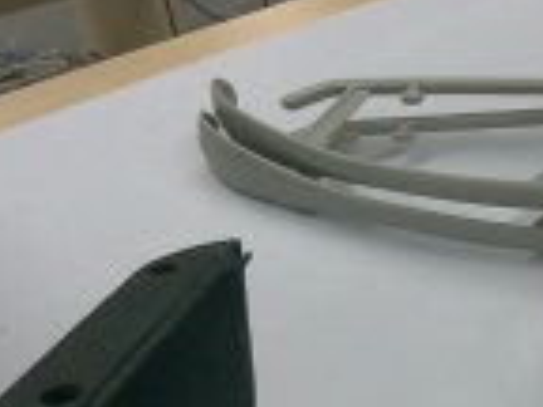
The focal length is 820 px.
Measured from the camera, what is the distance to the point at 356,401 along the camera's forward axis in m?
0.26

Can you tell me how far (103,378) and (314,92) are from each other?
0.36 metres

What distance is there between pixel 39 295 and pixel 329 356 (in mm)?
122

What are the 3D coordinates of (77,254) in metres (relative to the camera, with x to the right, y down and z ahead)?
(-0.074, 0.021, 0.358)

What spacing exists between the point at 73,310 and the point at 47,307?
1.2 cm

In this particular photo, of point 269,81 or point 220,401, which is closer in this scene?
point 220,401

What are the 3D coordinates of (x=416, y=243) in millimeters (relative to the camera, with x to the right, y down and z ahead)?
(57, 16, 321)

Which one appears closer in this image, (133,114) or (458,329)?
(458,329)

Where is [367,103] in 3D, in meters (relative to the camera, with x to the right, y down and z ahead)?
(0.051, -0.052, 0.428)

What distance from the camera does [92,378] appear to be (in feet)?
0.24

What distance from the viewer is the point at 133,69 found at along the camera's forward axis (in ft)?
1.84

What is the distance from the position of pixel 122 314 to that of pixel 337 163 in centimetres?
25.8

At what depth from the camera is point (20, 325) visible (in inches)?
12.82

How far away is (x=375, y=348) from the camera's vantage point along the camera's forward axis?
0.28 meters

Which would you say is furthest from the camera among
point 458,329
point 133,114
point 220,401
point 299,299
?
point 133,114

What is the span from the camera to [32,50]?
231.8cm

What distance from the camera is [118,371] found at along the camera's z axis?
0.08 meters

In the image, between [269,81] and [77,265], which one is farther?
[269,81]

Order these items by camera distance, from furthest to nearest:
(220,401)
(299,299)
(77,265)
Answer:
(77,265)
(299,299)
(220,401)

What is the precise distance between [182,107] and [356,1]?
0.673ft

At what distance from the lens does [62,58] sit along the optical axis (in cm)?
224.2

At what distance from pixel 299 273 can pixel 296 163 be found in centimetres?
5.4

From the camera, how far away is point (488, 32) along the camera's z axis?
480 mm
